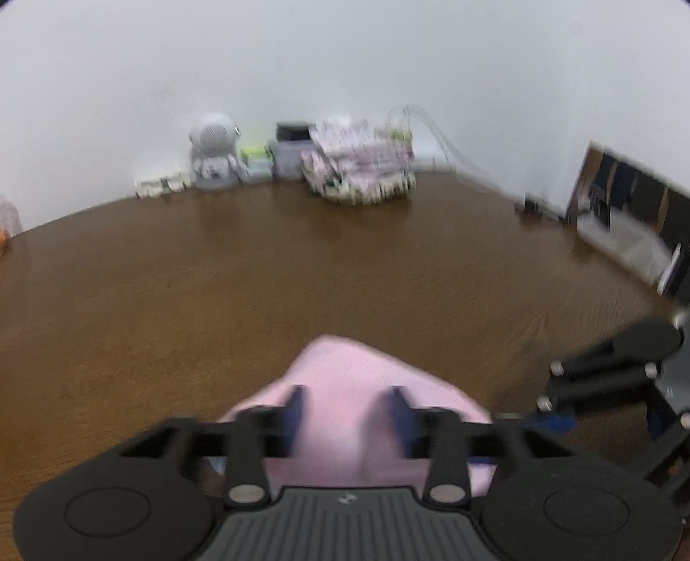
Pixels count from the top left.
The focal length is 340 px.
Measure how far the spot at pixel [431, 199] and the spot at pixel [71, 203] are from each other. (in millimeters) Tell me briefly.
Between the spot at pixel [431, 199] and the spot at pixel [71, 203], the distance is 644 mm.
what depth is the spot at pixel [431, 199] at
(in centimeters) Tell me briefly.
In this image, the depth of the spot at pixel [431, 199] is roughly 53.6 cm.
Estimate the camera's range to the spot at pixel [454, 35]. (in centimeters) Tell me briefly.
The camera is separated from the spot at pixel [454, 35] by 64.6 cm.
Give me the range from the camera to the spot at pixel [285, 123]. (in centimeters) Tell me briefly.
The camera is separated from the spot at pixel [285, 123] by 60.1 cm.
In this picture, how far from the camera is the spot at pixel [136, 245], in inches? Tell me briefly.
From where the picture was taken, the spot at pixel [136, 245] is about 14.9 in away.
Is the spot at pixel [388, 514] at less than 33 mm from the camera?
no
